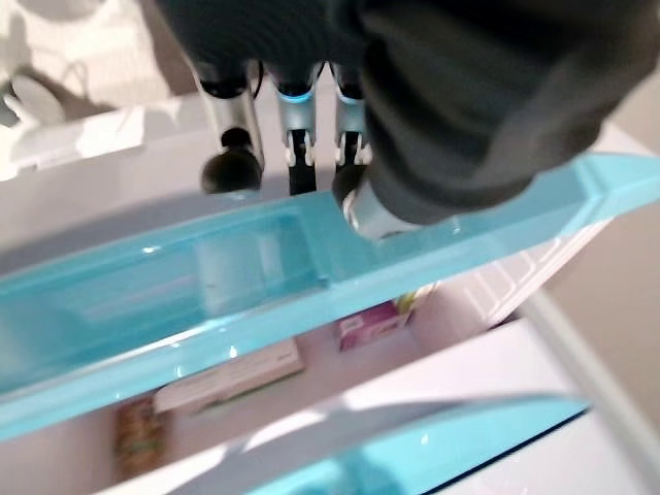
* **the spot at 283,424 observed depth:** 191 mm.
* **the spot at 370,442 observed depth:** 183 mm.
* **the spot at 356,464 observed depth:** 176 mm.
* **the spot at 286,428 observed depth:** 189 mm.
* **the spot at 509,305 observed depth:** 239 mm.
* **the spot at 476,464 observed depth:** 177 mm.
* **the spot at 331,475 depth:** 173 mm.
